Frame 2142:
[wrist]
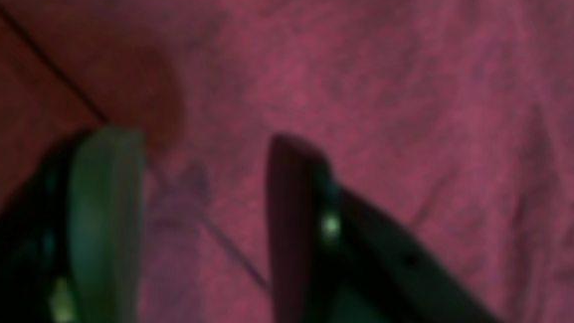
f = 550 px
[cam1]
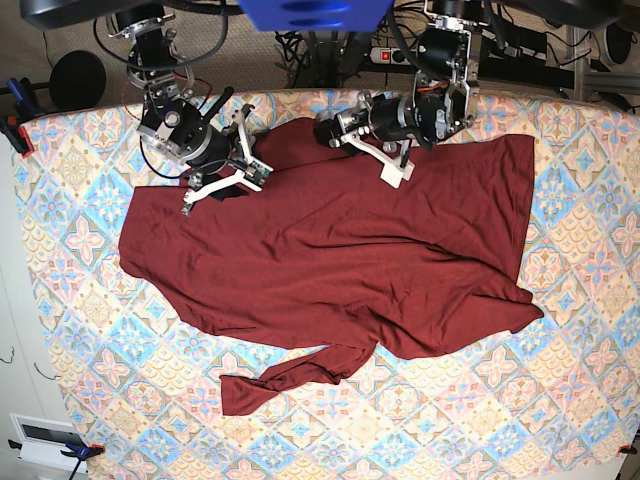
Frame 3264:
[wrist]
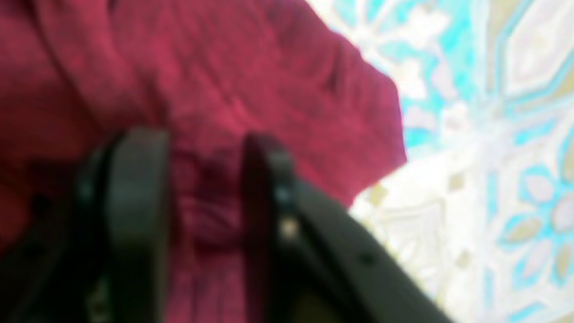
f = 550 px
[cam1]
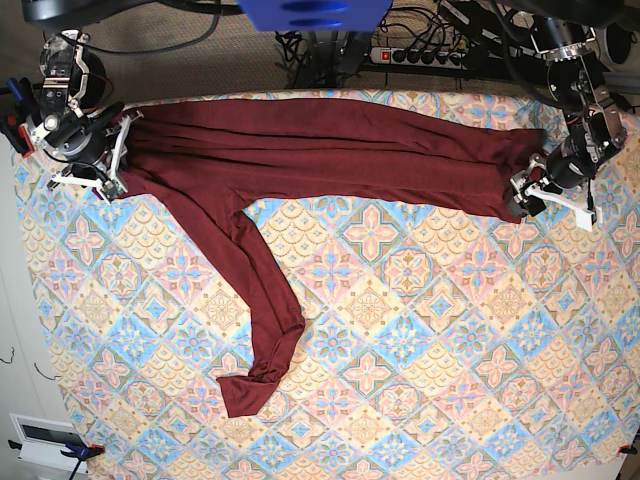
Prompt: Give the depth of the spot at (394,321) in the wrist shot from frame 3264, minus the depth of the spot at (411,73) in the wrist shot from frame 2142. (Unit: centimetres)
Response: -11.4 cm

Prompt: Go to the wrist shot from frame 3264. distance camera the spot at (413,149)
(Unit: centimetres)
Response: approximately 20.0 cm

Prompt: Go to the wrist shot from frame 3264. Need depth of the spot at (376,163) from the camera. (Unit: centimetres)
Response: approximately 16.1 cm

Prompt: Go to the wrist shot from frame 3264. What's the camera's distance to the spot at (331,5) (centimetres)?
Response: approximately 17.3 cm

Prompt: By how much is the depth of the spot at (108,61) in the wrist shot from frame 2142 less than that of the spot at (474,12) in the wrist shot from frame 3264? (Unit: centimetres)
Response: 6.0 cm

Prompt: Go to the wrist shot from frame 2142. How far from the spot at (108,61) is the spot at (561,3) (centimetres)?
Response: approximately 16.5 cm

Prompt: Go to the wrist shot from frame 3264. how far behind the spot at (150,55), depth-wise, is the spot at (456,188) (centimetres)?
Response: approximately 8.5 cm

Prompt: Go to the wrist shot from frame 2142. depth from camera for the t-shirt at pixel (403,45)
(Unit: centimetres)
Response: approximately 18.1 cm

